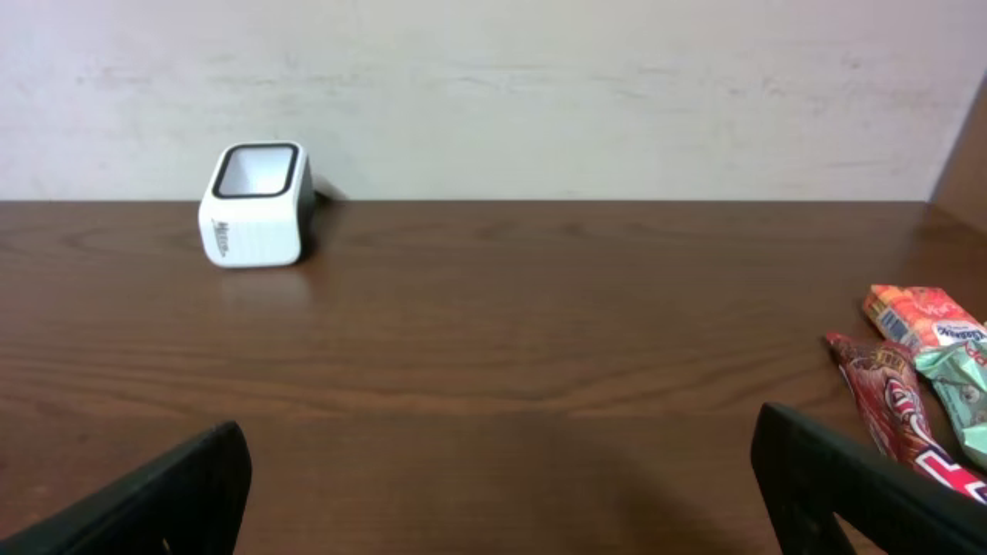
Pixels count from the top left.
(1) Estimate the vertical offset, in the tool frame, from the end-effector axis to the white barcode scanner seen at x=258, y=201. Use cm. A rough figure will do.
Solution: 6 cm down.
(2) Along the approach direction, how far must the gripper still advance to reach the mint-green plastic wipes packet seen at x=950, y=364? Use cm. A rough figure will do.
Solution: 21 cm.
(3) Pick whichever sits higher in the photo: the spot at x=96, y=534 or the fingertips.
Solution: The fingertips.
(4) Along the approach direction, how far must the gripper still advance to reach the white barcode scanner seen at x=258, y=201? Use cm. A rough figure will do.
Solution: 37 cm.
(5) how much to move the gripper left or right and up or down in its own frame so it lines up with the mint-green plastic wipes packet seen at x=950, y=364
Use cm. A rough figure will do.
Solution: 31 cm right; 12 cm down.
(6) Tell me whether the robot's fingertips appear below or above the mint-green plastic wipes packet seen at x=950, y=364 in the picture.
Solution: Below.
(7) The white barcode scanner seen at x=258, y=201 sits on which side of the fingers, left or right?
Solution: Left.
